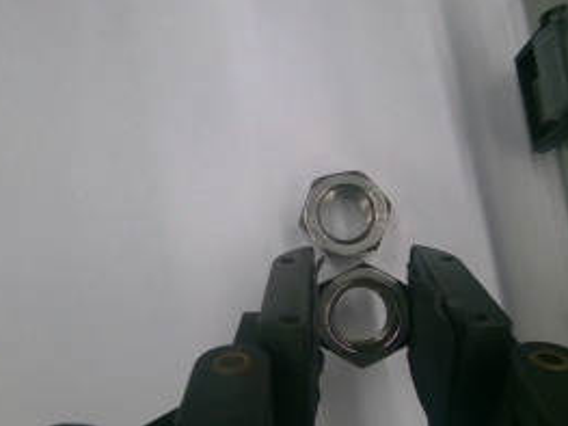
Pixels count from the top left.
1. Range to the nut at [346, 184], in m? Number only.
0.097
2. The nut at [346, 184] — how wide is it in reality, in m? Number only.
0.018
